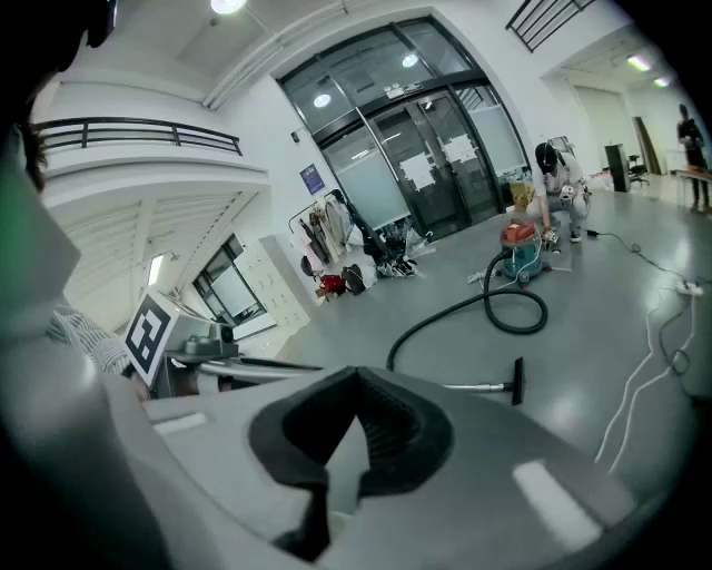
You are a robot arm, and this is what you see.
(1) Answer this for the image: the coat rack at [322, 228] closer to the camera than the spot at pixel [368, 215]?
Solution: yes
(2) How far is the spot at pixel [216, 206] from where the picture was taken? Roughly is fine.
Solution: 2.5 meters
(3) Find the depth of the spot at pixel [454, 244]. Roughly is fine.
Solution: 2.3 meters
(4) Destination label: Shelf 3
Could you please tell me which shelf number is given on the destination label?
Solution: The destination label gives shelf 3.
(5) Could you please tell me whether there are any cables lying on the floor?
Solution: Yes, there are cables lying on the floor.
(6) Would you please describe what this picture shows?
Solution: A wide-angle view over a dark gripper shows a bright indoor space with a grey floor, a vacuum cleaner with a long black hose, a rack of clothes, glass doors and people in the background.
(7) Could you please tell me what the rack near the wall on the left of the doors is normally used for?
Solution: Hanging clothes
